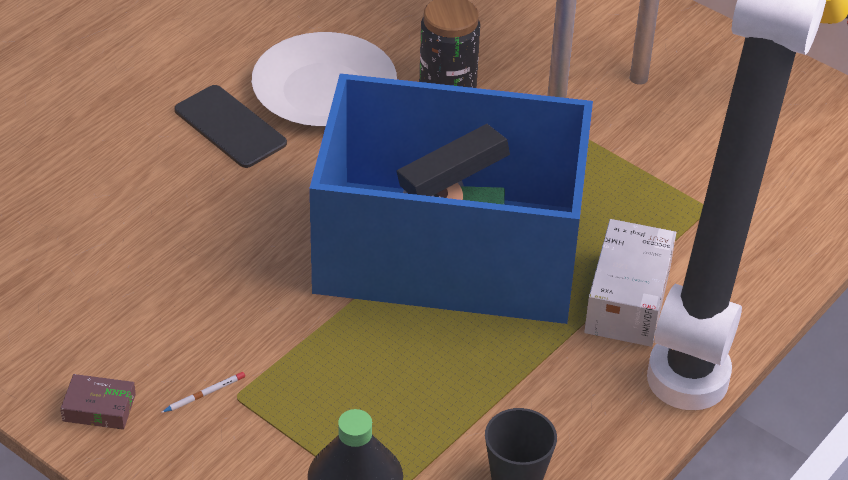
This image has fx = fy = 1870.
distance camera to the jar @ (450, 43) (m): 2.36
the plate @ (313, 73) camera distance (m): 2.47
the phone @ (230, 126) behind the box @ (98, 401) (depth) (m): 0.34
